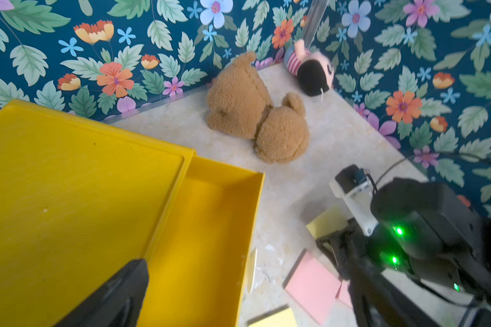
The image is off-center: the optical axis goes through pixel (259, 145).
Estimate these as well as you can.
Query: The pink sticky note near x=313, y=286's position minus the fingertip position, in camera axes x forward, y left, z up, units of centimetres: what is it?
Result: (28.9, -11.2, -18.2)
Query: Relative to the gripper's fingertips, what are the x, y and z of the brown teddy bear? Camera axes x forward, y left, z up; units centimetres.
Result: (35.0, 1.2, 11.4)
